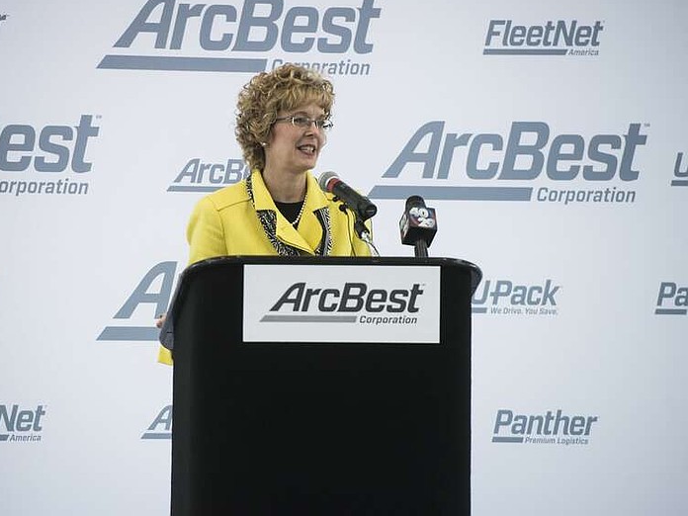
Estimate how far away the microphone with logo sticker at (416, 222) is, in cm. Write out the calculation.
Opposite edges: (430, 206), (416, 257)
True size across the line of sight ≈ 8.7 cm
Apparent size = √((430 − 416)² + (257 − 206)²) = 53 px
Focal length ≈ 3470 px
Distance from the camera = focal length × true size ÷ apparent size = 3470 × 8.7 ÷ 53 = 569.6 cm
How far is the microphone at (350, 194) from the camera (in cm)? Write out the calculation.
Opposite edges: (321, 174), (374, 216)
True size across the line of sight ≈ 11.6 cm
Apparent size = √((374 − 321)² + (216 − 174)²) = 68 px
Distance from the camera = focal length × true size ÷ apparent size = 3470 × 11.6 ÷ 68 = 591.9 cm
